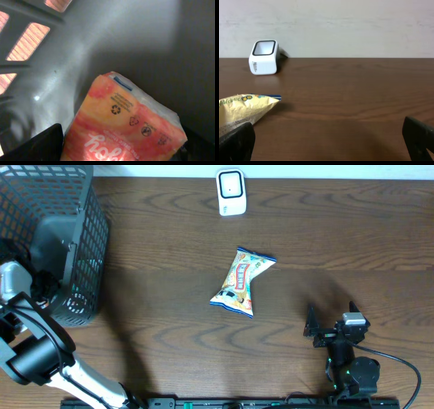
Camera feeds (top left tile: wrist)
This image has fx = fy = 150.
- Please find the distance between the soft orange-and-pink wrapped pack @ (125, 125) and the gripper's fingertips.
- 3.0 centimeters, roughly.
